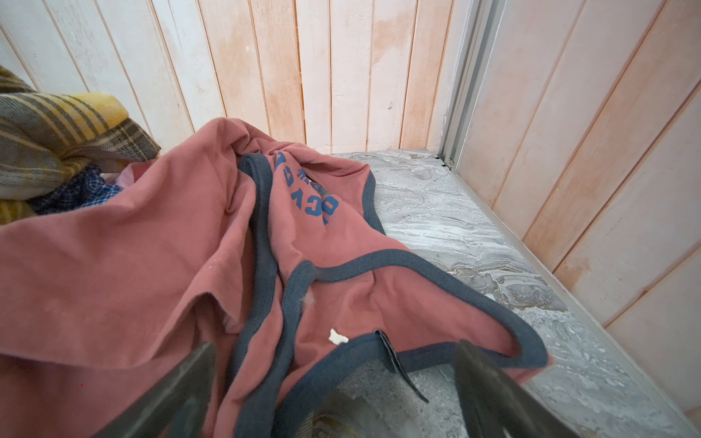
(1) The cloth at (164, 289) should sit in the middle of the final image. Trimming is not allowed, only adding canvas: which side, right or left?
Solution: Left
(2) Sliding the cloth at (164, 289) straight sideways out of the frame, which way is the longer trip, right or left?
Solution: Right
